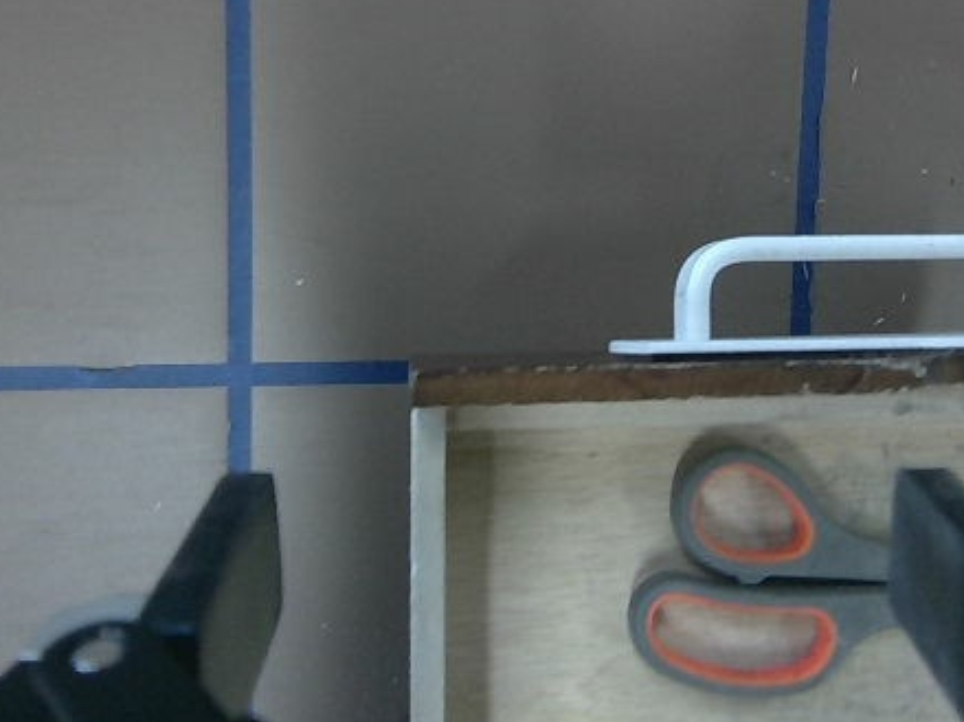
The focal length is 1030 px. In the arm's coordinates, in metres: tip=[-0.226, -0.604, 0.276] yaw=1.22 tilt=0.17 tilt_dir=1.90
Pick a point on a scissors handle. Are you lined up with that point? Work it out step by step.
Scissors handle: at (736, 639)
Where the gripper would land: (470, 258)
Offset right in the picture ≈ 0.079 m
Offset up in the picture ≈ -0.115 m
Picture right, in the arm's axes = (cos(yaw), sin(yaw)) = (cos(1.22), sin(1.22)) = (0.344, 0.939)
Picture up, in the arm's axes = (-sin(yaw), cos(yaw)) = (-0.939, 0.344)
Move = offset right · picture right + offset up · picture up = 0.079 · (0.344, 0.939) + (-0.115) · (-0.939, 0.344) = (0.135, 0.035) m
New position = tip + move = (-0.226, -0.604) + (0.135, 0.035) = (-0.091, -0.569) m
Length of the move = √(0.135² + 0.035²) = 0.139 m
Lined up (within 0.02 m)? 0.139 ≥ 0.02, so no
